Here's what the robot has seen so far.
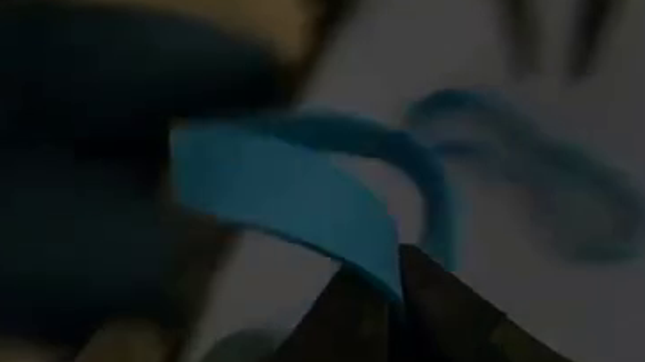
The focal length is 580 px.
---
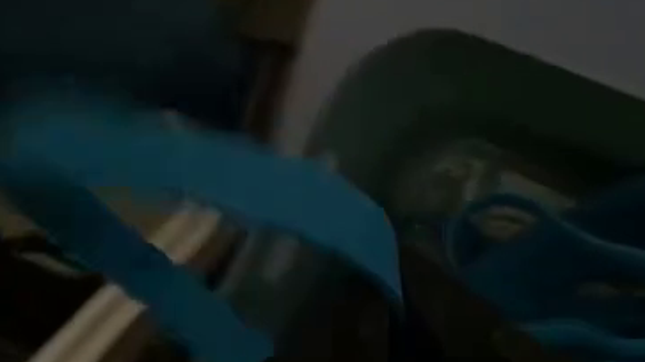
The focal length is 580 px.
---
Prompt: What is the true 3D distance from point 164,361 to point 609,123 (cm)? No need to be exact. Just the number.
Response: 17

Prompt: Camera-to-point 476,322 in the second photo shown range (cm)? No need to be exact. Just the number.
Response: 7

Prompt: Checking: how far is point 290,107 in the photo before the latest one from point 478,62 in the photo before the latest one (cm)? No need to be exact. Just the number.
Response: 13

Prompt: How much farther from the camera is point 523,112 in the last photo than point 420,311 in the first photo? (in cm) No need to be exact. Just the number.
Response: 10

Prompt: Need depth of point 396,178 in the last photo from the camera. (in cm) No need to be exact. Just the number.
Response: 22

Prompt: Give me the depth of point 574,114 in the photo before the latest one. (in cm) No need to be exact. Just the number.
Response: 34

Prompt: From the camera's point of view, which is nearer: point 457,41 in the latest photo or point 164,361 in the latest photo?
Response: point 457,41 in the latest photo

